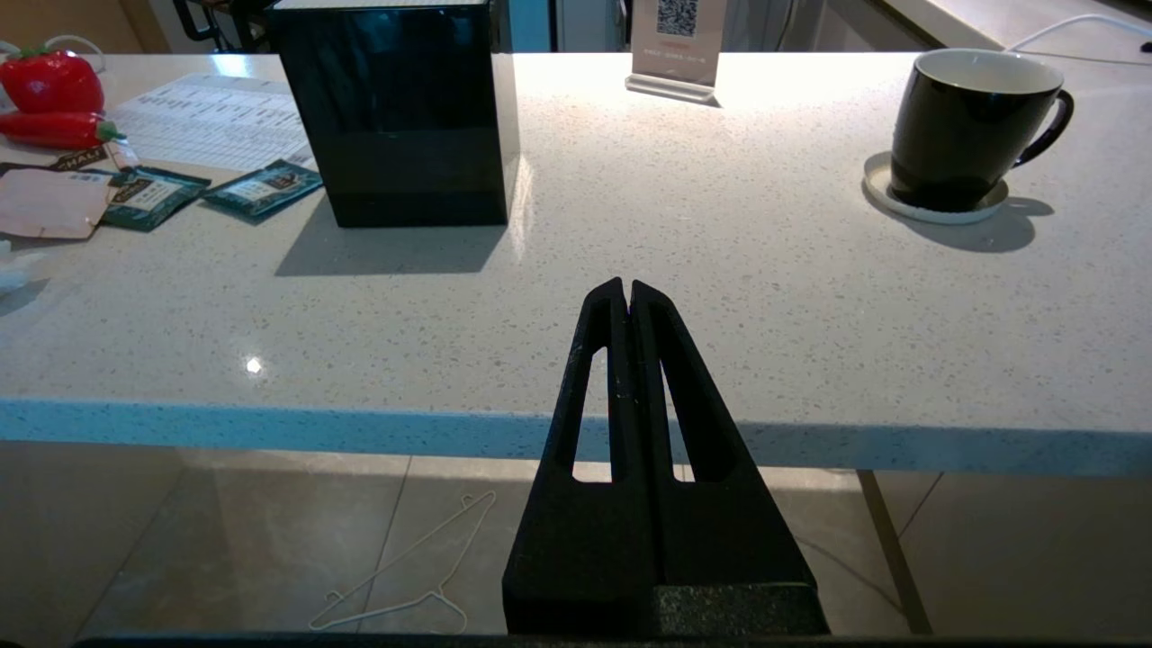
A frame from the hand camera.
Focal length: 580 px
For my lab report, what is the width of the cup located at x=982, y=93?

4.6 in

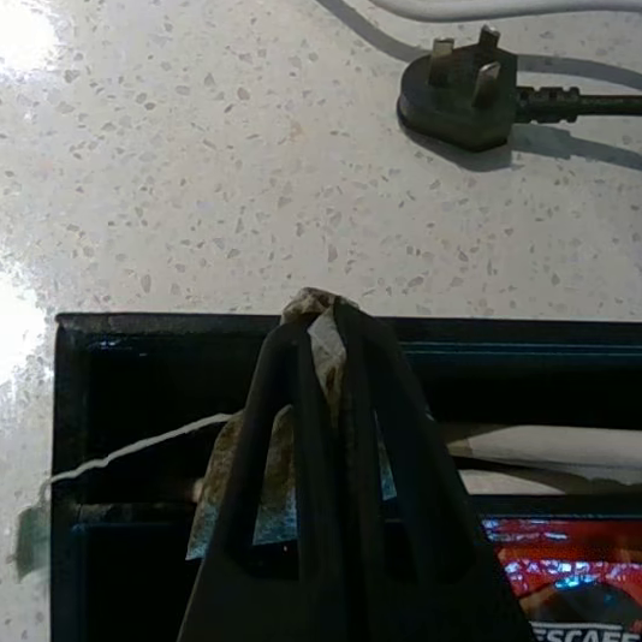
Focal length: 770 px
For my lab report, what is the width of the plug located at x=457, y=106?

1.5 in

